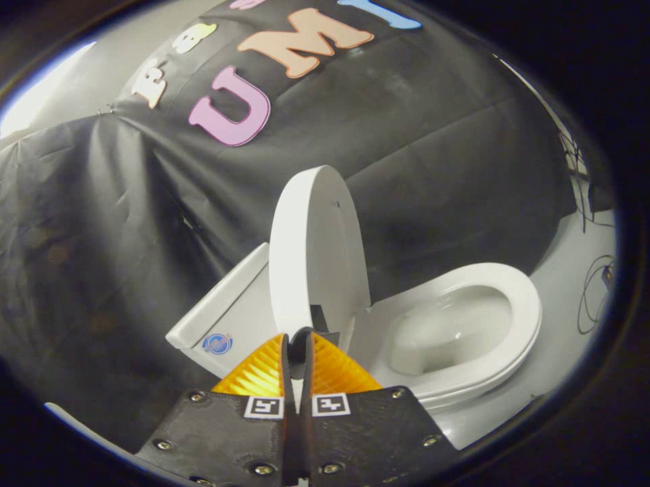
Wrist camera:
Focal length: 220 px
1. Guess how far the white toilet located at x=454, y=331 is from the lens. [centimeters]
41.2 centimeters
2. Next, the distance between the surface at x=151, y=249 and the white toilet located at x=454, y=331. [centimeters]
88.6 centimeters
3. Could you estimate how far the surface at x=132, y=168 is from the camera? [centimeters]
58.1 centimeters
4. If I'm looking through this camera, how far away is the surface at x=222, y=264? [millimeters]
712 millimeters
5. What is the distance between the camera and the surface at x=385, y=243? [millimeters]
717 millimeters
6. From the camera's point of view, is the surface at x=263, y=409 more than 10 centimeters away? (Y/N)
N
